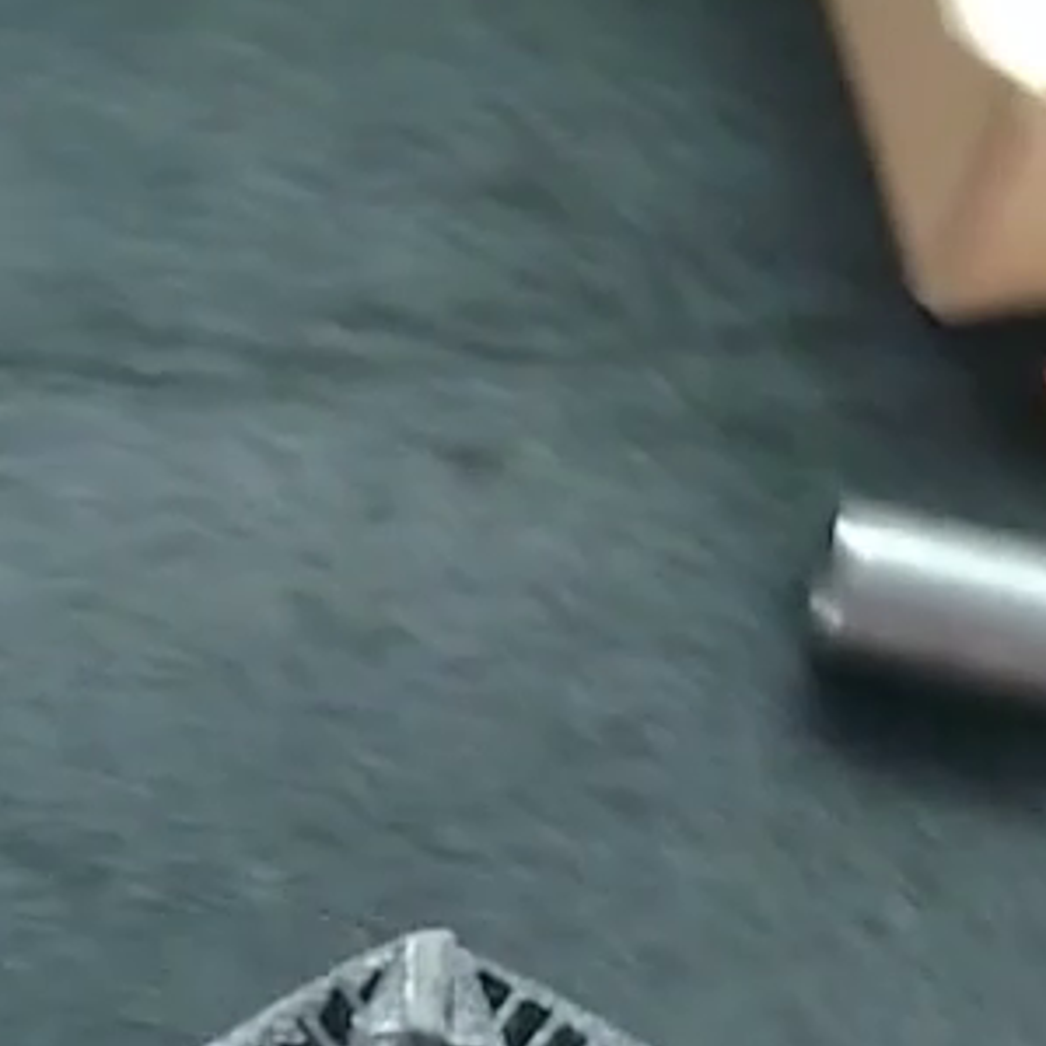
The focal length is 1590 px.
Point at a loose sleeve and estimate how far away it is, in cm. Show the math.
Pixel: (995, 606)
Edge pixels: (981, 688), (1015, 534)
Size in the image = sqrt((1015 - 981)**2 + (688 - 534)**2) = 158 px
Actual size ~ 1.5 cm
Distance = focal length * actual size / size in the image = 1590 * 1.5 / 158 = 15.1 cm
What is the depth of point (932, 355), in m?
0.173
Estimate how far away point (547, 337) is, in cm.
16.8
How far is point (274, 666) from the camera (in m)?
0.154
